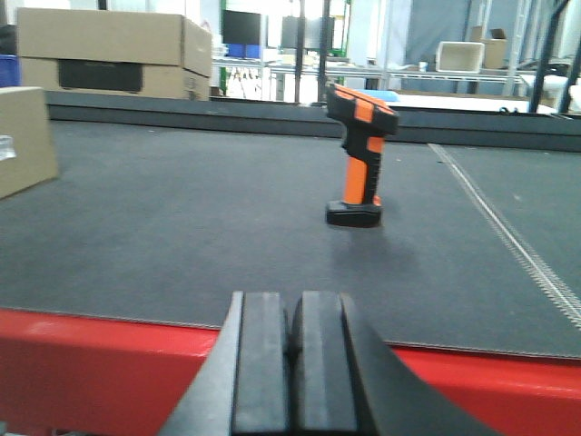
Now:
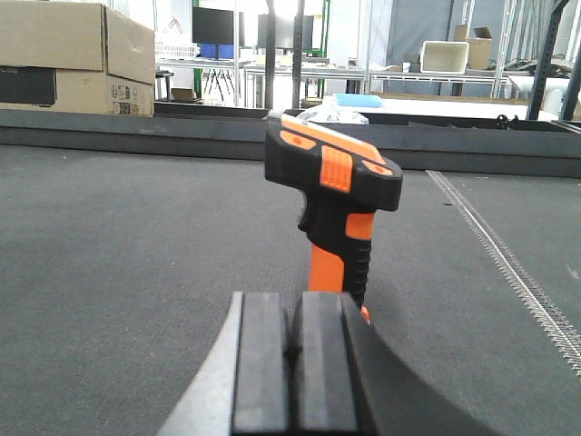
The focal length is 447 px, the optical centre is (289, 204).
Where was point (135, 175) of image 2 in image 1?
[211, 148]
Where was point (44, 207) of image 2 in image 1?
[153, 167]
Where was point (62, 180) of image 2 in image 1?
[156, 150]
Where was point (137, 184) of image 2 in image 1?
[215, 154]
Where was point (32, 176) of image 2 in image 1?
[131, 147]
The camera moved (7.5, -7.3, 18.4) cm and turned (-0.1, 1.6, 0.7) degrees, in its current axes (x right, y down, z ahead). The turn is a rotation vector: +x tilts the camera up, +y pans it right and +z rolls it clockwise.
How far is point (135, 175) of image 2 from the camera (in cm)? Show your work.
Same point in image 1: (211, 148)
Lens distortion: small
Corrected for the turn = (211, 148) rotated by (0.1, -1.6, -0.7) degrees = (197, 148)
Disparity in x = 197 - 135 = 62 px
Pixels from centre = 197 - 289 = -92 px
Depth = (focal length * move right - pixels from centre * move ahead) / disparity = (447 * 7.5 - (-92) * 18.4) / 62 = (3352.5 - (-1692.8)) / 62 = 5045.3 / 62 = 81.4 cm
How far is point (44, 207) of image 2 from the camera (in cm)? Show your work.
Same point in image 1: (153, 167)
Lens distortion: small
Corrected for the turn = (153, 167) rotated by (0.1, -1.6, -0.7) degrees = (139, 168)
Disparity in x = 139 - 44 = 95 px
Pixels from centre = 139 - 289 = -150 px
Depth = (focal length * move right - pixels from centre * move ahead) / disparity = (447 * 7.5 - (-150) * 18.4) / 95 = (3352.5 - (-2760)) / 95 = 6112.5 / 95 = 64.3 cm
